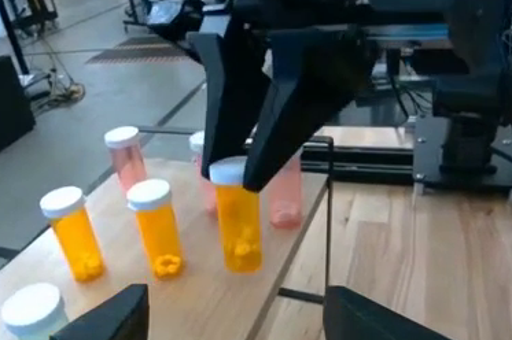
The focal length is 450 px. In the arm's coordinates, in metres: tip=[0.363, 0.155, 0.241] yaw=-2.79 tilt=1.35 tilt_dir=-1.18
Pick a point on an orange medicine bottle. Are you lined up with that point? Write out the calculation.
Orange medicine bottle: pixel (62, 203)
Spot straight below the gripper: below the picture
Offset right in the picture ~ -0.108 m
Offset up in the picture ~ 0.157 m
Picture right, in the arm's axes = (cos(yaw), sin(yaw)) = (cos(-2.79), sin(-2.79)) = (-0.939, -0.344)
Picture up, in the arm's axes = (-sin(yaw), cos(yaw)) = (0.344, -0.939)
Move = offset right * picture right + offset up * picture up = -0.108 * (-0.939, -0.344) + 0.157 * (0.344, -0.939) = (0.155, -0.110) m
New position = tip + move = (0.363, 0.155) + (0.155, -0.110) = (0.518, 0.045) m
Length of the move = sqrt(0.155**2 + (-0.110)**2) = 0.190 m
Lined up (within 0.02 m)? 0.190 >= 0.02, so no
